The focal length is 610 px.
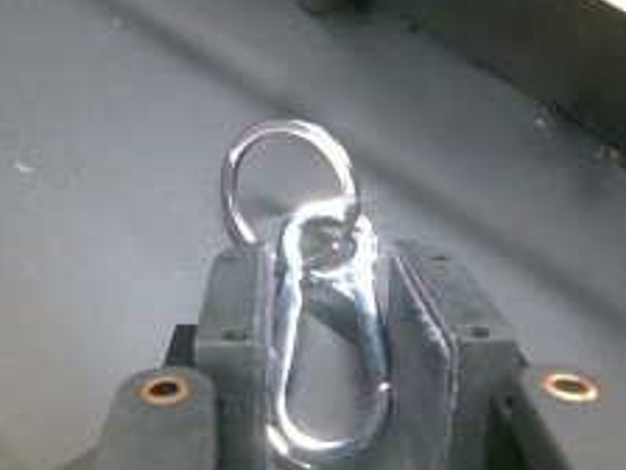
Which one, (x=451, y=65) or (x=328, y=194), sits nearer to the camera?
(x=328, y=194)

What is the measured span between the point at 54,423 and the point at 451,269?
76 millimetres

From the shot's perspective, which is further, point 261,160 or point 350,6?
point 350,6

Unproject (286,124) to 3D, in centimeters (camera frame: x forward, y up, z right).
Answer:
(14.0, 2.5, -0.6)

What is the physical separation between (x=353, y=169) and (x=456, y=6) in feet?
0.159

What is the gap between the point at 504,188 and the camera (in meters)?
0.137

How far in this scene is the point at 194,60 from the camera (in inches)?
5.97

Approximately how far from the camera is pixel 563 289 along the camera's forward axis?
126mm

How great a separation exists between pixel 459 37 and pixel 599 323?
75 millimetres

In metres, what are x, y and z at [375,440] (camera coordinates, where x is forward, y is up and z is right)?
(0.091, -0.031, 0.009)

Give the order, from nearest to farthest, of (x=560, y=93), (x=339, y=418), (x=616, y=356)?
1. (x=339, y=418)
2. (x=616, y=356)
3. (x=560, y=93)

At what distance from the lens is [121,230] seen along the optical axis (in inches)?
5.02

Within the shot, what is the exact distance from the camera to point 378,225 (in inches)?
4.85

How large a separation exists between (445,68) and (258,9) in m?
0.051

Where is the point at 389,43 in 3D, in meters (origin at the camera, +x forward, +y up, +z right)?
(0.157, 0.048, 0.019)

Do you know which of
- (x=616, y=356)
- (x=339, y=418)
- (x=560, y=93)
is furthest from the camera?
(x=560, y=93)

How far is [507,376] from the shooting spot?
0.239 ft

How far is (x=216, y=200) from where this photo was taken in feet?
0.429

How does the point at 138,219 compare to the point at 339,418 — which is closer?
the point at 339,418

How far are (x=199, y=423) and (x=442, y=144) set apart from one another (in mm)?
100

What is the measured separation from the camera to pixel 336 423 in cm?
9.2

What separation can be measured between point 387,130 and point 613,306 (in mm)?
61

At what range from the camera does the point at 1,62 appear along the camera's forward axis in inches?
5.86
